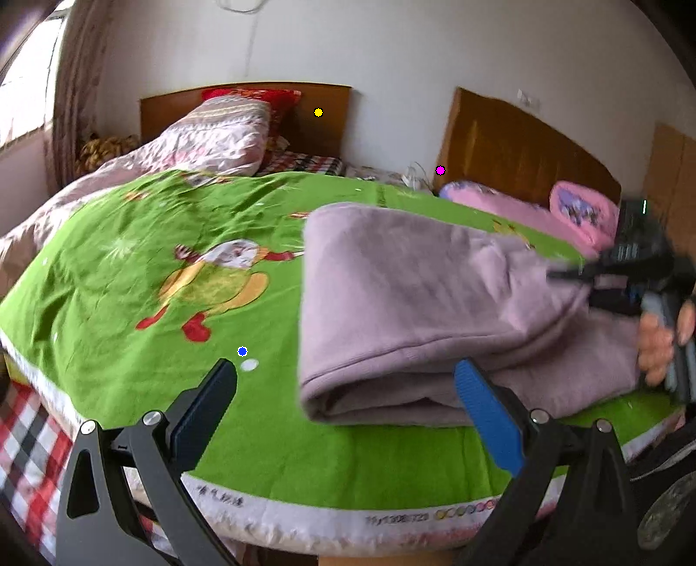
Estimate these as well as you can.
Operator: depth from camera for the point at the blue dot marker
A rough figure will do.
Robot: approximately 164 mm
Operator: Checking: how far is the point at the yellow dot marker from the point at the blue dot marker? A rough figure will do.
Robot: approximately 1525 mm
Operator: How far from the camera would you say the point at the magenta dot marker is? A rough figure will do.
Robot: approximately 1423 mm
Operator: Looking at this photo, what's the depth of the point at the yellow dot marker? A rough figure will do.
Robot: approximately 1284 mm
